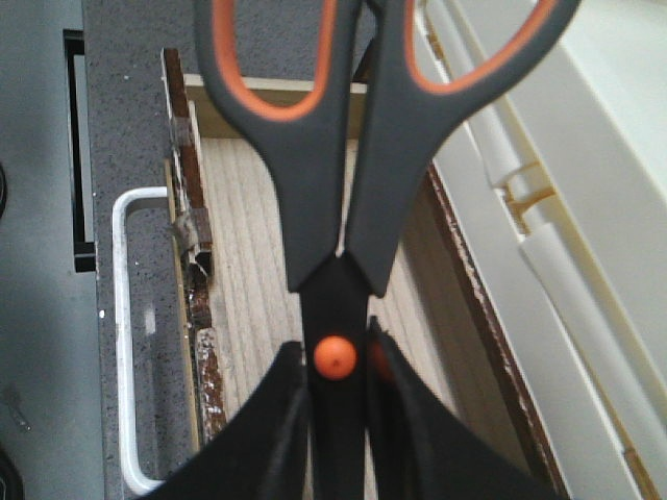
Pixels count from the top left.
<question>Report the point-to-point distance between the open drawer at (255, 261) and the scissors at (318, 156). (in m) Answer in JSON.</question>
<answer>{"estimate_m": 0.242}</answer>
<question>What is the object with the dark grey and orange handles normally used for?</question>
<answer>It is normally used for cutting things such as paper or packaging.</answer>
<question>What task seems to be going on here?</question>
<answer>The gripper seems to be moving an item into or out of a drawer.</answer>
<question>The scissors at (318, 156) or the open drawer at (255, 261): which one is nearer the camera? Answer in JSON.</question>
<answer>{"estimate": "scissors"}</answer>
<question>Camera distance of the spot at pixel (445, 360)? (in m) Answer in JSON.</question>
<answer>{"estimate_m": 0.333}</answer>
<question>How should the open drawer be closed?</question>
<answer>Push its front gently</answer>
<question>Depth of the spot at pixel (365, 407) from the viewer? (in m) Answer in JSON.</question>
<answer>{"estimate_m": 0.108}</answer>
